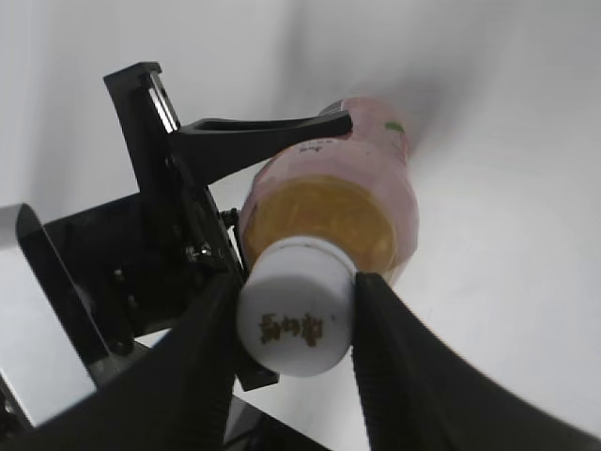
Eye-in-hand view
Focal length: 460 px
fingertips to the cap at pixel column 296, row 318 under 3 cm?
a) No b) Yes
b
